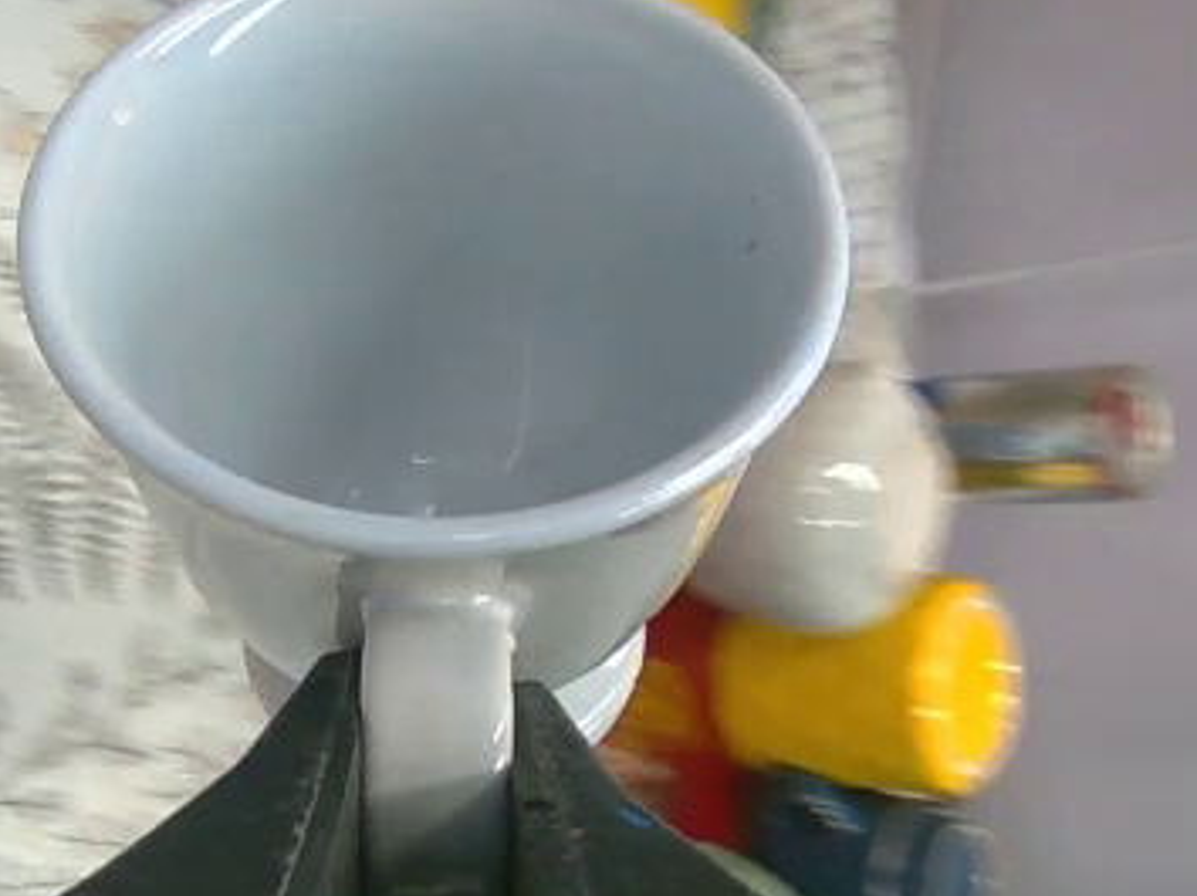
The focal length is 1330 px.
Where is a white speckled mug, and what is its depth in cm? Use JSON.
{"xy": [437, 251], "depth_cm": 17.6}
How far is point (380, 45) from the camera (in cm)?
15.9
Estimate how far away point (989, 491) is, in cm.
52.7
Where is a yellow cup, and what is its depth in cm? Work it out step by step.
Location: (904, 701)
Opposite edges: (711, 688), (1019, 688)
Size in pixels = 1019 - 711 = 308 px
Actual size: about 11.8 cm
Depth = focal length * actual size / size in pixels = 1330 * 11.8 / 308 = 51.0 cm
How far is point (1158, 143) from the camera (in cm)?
60.1
